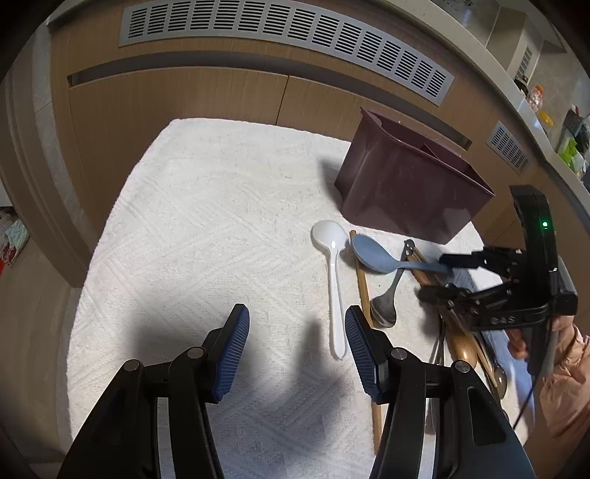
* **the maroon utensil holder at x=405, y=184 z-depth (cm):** 19.3
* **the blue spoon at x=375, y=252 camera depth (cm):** 20.8
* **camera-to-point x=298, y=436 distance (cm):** 10.8
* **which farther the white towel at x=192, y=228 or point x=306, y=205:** point x=306, y=205
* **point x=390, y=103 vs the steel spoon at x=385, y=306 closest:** steel spoon at x=385, y=306
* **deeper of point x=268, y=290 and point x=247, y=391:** point x=268, y=290
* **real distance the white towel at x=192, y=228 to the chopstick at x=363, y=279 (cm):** 15.6
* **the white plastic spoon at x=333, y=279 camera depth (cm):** 18.7
